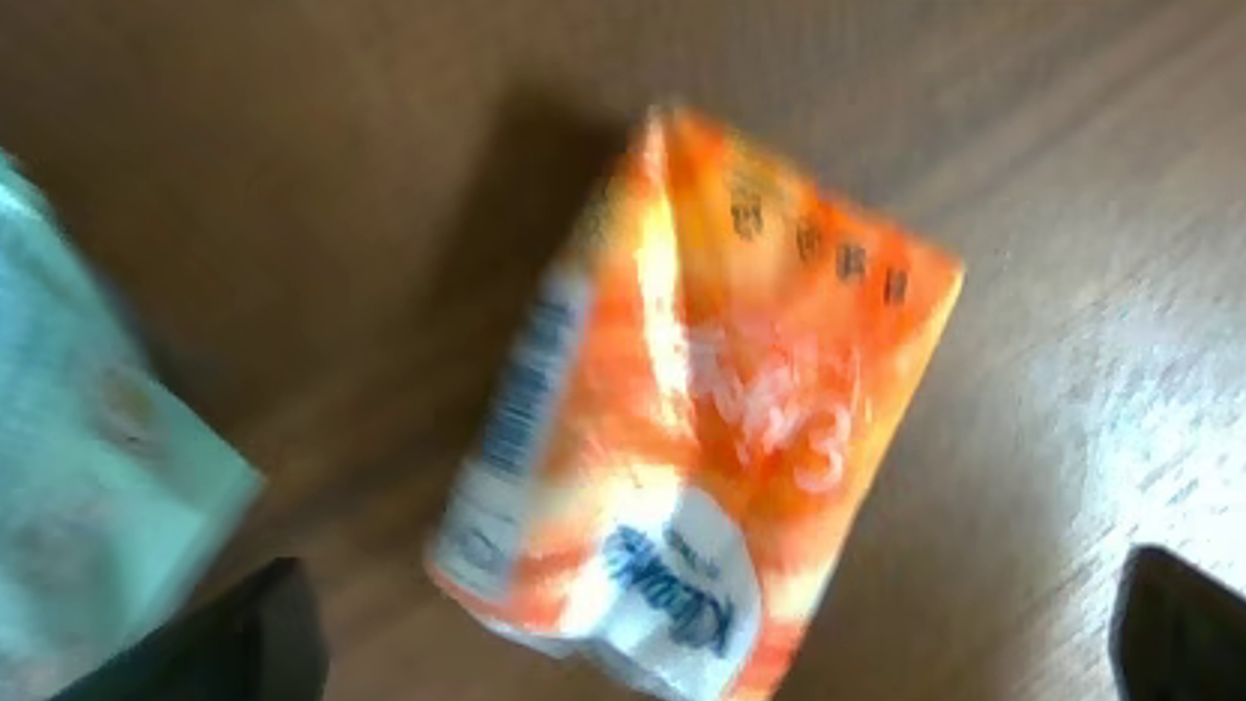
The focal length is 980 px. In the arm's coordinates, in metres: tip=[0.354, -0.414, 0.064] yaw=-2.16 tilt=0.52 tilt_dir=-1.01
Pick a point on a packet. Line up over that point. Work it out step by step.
Packet: at (726, 346)
Going straight down, the gripper lands at: (652, 509)
Offset right in the picture ≈ 0.009 m
Offset up in the picture ≈ 0.022 m
Picture right, in the arm's axes = (cos(yaw), sin(yaw)) = (cos(-2.16), sin(-2.16)) = (-0.556, -0.831)
Picture up, in the arm's axes = (-sin(yaw), cos(yaw)) = (0.831, -0.556)
Move = offset right * picture right + offset up * picture up = 0.009 * (-0.556, -0.831) + 0.022 * (0.831, -0.556) = (0.013, -0.020) m
New position = tip + move = (0.354, -0.414) + (0.013, -0.020) = (0.367, -0.434) m
Length of the move = sqrt(0.013^2 + (-0.020)^2) = 0.024 m
Lined up already (within 0.02 m)? 0.024 >= 0.02, so no
